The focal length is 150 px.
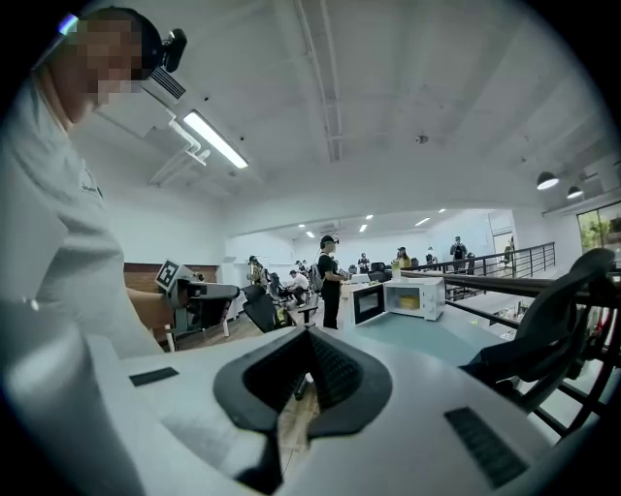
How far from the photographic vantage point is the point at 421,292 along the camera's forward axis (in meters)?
0.839

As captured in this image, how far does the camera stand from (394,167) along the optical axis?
257.1 centimetres

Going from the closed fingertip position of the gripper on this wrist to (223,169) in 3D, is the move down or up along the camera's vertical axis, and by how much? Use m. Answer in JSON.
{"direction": "up", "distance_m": 1.514}

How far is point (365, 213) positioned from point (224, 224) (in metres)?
3.217

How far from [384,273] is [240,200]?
3.627m

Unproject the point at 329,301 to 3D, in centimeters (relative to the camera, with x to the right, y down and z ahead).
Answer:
(29.8, 78.3, 224.3)

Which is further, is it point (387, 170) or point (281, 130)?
point (387, 170)

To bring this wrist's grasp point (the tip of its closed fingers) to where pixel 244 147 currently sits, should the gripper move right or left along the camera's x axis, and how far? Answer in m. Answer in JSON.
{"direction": "left", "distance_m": 1.158}

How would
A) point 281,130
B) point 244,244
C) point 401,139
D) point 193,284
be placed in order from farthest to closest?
point 244,244 > point 401,139 > point 281,130 > point 193,284

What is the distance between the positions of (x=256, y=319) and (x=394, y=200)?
3.036 meters

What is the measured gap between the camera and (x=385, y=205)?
8.577ft

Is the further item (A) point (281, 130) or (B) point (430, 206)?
(B) point (430, 206)

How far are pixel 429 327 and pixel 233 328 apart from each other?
324.5cm

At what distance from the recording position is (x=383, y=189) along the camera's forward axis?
8.597 feet

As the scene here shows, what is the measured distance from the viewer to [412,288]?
1005 millimetres

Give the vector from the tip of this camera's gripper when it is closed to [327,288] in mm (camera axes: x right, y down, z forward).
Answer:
(270, 507, 2135)

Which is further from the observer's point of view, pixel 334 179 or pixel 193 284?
pixel 334 179

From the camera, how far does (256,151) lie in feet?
7.513

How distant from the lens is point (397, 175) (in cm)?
256.6

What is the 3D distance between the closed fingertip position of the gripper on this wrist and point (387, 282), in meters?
1.170

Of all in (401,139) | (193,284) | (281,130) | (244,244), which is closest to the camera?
(193,284)

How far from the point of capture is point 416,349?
0.516 m

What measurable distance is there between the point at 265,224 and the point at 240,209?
0.816 meters

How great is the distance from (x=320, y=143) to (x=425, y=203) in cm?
239.9

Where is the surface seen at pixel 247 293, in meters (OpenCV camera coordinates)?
(-0.602, 0.391, 1.320)

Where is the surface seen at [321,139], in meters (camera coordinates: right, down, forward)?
(0.192, -1.963, 2.180)

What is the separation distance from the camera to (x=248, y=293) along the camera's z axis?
52.35 inches
